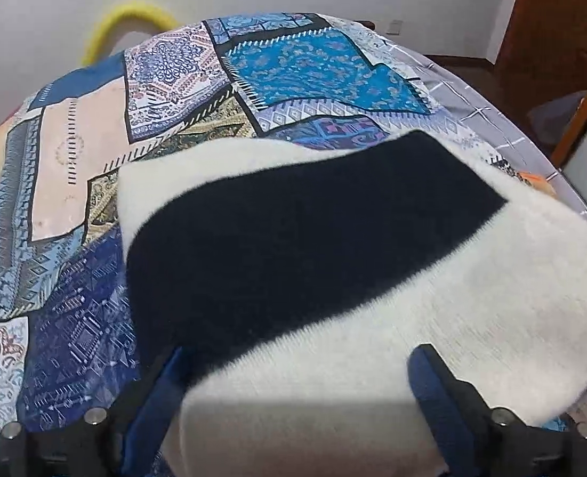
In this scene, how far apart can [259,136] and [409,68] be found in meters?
0.377

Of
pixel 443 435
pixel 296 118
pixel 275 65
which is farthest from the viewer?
pixel 275 65

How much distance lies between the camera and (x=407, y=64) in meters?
0.524

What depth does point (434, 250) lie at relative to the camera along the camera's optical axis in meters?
0.139

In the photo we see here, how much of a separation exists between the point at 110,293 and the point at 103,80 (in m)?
0.485

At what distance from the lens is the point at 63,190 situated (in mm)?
379

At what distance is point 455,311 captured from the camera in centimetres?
11.9

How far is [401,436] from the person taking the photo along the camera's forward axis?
90 mm

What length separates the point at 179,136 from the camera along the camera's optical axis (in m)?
0.391

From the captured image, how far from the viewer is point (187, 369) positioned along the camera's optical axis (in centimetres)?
10.5

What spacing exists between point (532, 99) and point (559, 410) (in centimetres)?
215.9

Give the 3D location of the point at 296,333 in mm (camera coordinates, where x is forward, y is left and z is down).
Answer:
(115, -1, 34)

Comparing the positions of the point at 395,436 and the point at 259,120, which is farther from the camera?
the point at 259,120

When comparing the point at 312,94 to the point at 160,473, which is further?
the point at 312,94

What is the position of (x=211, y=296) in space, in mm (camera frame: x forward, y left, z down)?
(128, 33, 23)

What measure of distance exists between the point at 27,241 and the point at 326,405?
42.6 centimetres

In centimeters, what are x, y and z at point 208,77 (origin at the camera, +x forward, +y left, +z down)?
(46.9, 13.7, -26.0)

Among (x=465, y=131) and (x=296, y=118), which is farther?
(x=465, y=131)

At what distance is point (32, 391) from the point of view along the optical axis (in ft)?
0.562

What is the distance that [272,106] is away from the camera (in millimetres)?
344

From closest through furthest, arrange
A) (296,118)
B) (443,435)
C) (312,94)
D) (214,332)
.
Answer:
(443,435)
(214,332)
(296,118)
(312,94)

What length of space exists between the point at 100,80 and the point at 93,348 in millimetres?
527

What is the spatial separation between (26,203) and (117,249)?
0.270m
